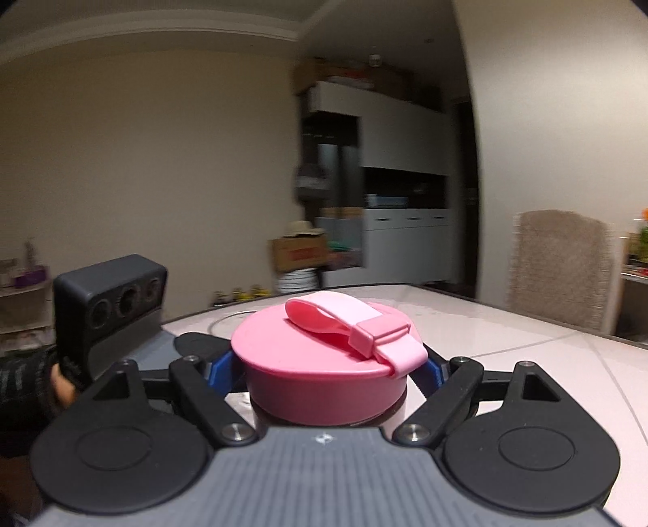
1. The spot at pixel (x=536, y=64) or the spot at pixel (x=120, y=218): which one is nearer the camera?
The spot at pixel (x=536, y=64).
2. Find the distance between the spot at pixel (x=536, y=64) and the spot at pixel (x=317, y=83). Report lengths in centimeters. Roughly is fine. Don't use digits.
One hundred sixty-three centimetres.
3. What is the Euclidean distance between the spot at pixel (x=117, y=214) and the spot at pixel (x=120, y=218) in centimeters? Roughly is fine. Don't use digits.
Four centimetres.
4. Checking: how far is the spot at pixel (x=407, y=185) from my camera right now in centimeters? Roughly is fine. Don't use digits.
Two hundred eighty centimetres.
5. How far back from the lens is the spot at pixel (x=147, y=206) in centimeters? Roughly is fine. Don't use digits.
One hundred eighty-eight centimetres.
